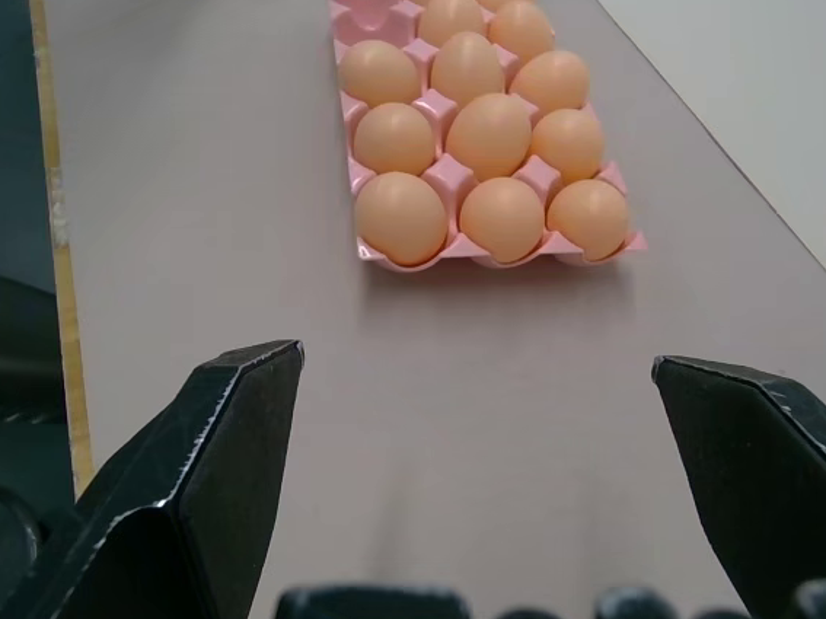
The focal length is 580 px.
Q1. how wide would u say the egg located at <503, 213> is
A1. 38 mm

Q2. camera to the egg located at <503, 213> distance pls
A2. 254 mm

